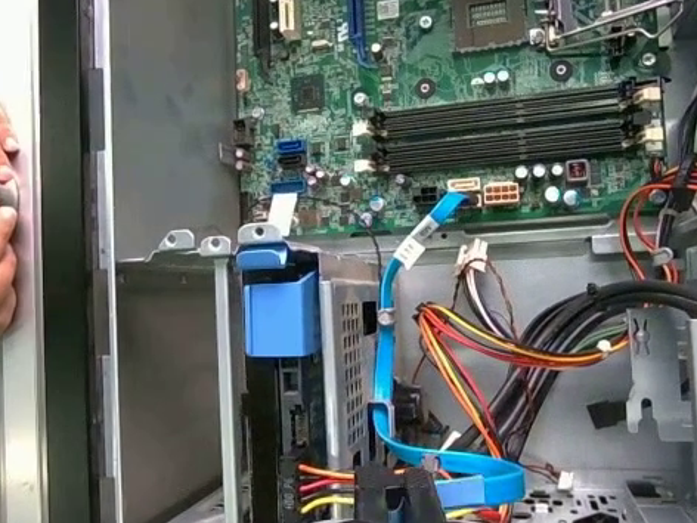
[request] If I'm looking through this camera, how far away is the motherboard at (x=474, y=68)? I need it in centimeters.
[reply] roughly 33.0 cm
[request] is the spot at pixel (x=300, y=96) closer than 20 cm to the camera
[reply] no
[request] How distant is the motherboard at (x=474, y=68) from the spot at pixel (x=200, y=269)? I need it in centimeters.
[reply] roughly 19.0 cm
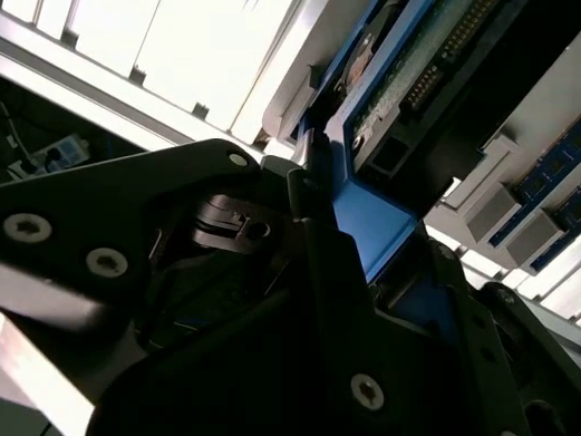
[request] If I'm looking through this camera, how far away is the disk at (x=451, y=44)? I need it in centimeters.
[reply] roughly 9.4 cm
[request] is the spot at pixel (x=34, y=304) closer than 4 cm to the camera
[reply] no
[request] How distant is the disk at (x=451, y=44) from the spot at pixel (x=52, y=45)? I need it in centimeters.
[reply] roughly 23.2 cm
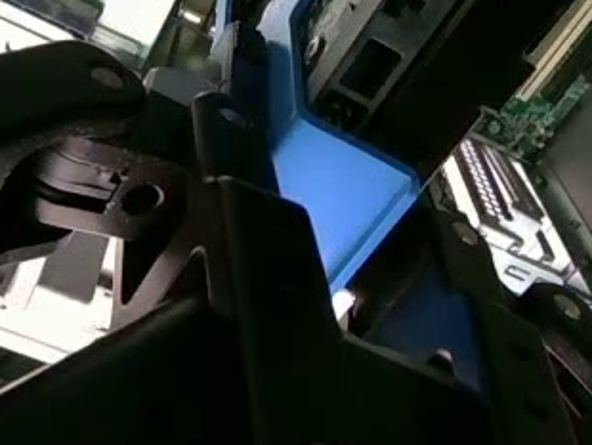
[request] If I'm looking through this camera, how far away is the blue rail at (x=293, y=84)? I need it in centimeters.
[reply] roughly 13.2 cm
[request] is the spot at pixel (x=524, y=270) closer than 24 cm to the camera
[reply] no
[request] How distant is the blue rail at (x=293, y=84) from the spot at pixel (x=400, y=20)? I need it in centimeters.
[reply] roughly 2.2 cm
